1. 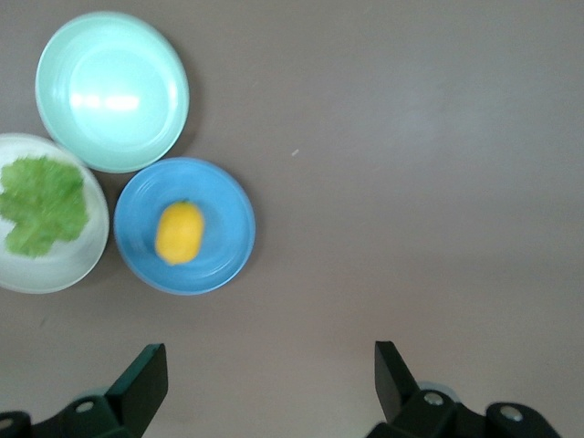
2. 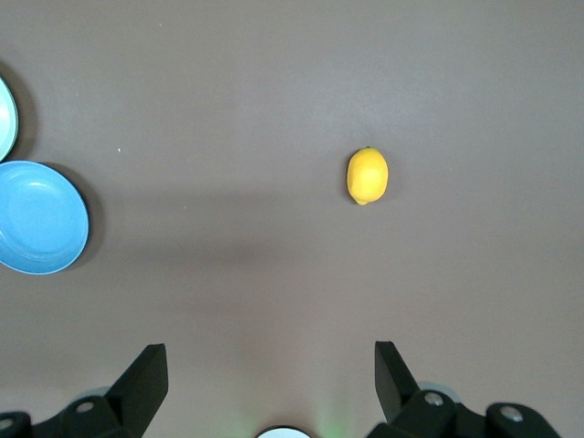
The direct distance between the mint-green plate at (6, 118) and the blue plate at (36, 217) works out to 16.4 cm.
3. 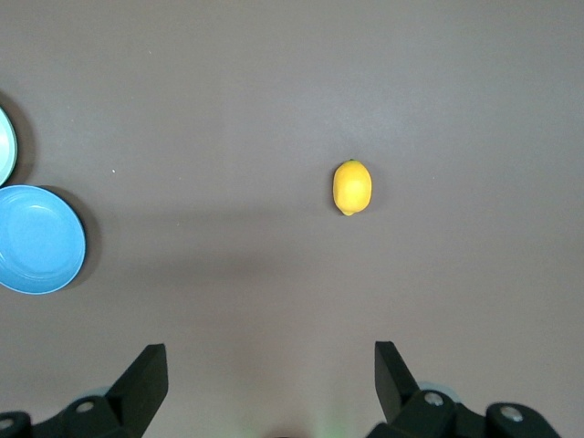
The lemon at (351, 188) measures 6.1 cm across.
